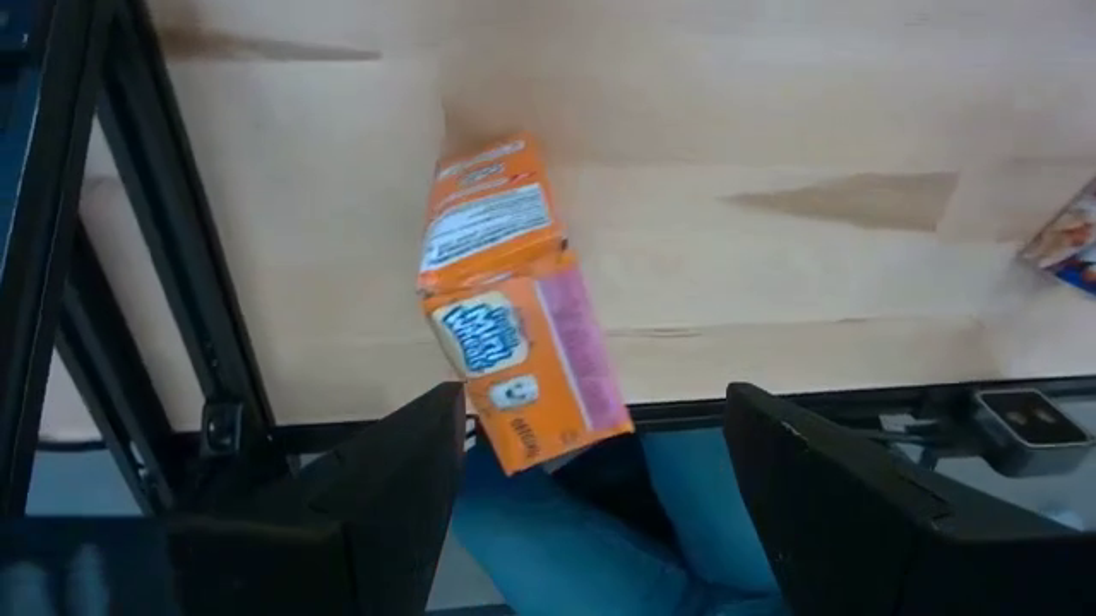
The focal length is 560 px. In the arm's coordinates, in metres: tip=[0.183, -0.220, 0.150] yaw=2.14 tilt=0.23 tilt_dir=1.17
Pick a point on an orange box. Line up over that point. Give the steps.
Orange box: pixel (507, 308)
Going straight down, the gripper lands at: (569, 302)
Error right in the image ≈ -0.017 m
Error up in the image ≈ 0.000 m
Image right, in the arm's axes = (cos(yaw), sin(yaw)) = (cos(2.14), sin(2.14)) = (-0.539, 0.842)
Image up, in the arm's axes = (-sin(yaw), cos(yaw)) = (-0.842, -0.539)
Move = error right * image right + error up * image up = -0.017 * (-0.539, 0.842) + 0.000 * (-0.842, -0.539) = (0.009, -0.014) m
Target = tip + move = (0.183, -0.220) + (0.009, -0.014) = (0.192, -0.234) m
Length of the move = sqrt(0.009^2 + (-0.014)^2) = 0.017 m
Already lined up (within 0.02 m)? 0.017 < 0.02, so yes
